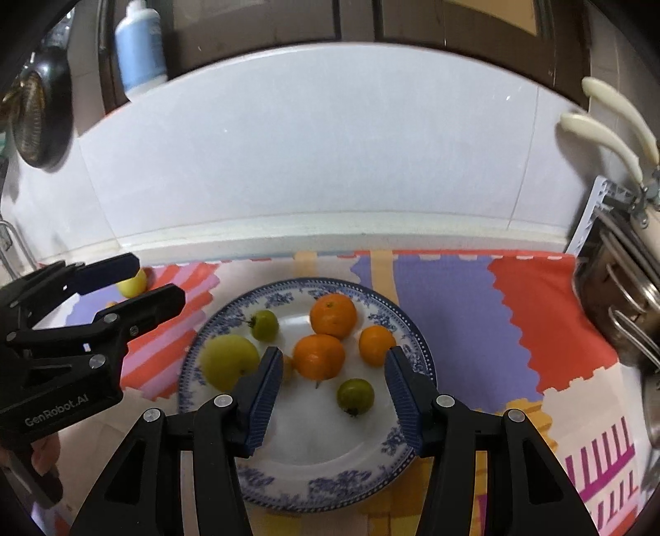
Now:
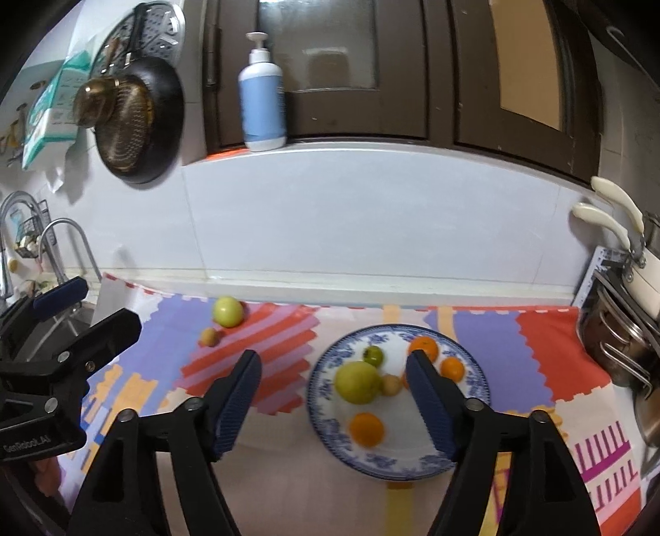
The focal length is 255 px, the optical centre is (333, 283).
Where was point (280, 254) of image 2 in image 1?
[172, 207]
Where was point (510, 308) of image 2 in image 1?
[480, 251]
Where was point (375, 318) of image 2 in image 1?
[283, 272]
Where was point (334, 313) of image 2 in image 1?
[234, 268]
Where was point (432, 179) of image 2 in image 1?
[333, 76]
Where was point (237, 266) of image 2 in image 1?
[140, 228]
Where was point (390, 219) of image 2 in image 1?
[283, 138]
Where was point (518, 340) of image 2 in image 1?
[491, 297]
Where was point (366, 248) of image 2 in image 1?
[260, 182]
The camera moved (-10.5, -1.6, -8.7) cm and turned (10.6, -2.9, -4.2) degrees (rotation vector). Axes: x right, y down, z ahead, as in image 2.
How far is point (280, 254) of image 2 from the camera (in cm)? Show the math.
In image 1: (172, 207)
Lens distortion: too large to triangulate
Estimated depth ~ 37.8 cm
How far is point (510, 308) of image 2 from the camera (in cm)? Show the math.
In image 1: (480, 251)
Lens distortion: too large to triangulate
Estimated depth ~ 35.9 cm
